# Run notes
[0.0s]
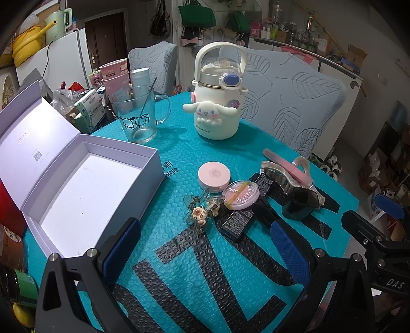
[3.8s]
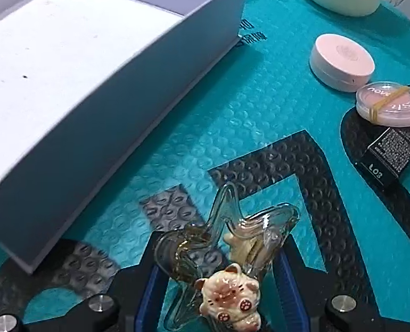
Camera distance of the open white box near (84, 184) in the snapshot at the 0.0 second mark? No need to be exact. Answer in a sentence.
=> I'd say 24 centimetres.
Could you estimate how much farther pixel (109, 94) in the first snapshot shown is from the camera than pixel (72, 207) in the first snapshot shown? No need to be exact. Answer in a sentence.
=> Pixel (109, 94) in the first snapshot shown is farther by 15 centimetres.
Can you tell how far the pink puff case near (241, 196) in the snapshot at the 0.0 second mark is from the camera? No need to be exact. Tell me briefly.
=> 21 centimetres, roughly.
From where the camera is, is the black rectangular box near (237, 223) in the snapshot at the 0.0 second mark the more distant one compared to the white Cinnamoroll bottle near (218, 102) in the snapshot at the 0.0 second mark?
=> no
